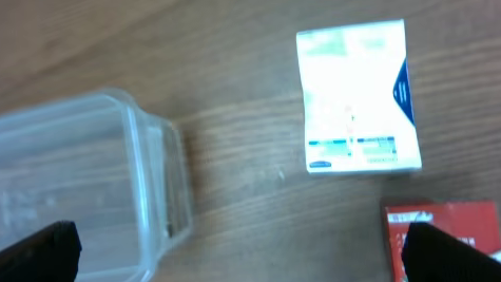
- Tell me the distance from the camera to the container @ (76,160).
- Its depth is about 0.351 m.
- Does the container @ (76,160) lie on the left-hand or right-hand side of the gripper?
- My answer: left.
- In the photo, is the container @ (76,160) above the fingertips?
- Yes.
